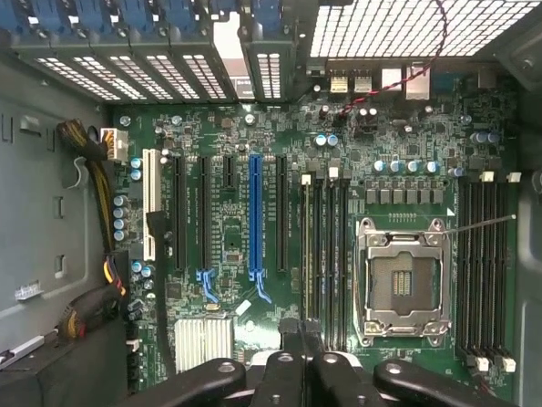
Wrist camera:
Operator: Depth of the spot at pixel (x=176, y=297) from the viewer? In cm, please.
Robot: roughly 29.1cm
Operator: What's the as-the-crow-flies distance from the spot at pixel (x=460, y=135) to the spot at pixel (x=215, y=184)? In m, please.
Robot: roughly 0.199m
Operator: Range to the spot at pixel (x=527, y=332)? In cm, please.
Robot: roughly 26.9cm
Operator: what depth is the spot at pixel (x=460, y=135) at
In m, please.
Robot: roughly 0.282m
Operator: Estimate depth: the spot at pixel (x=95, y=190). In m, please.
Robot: roughly 0.276m
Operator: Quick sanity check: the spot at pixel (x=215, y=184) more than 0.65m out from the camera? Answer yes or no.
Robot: no
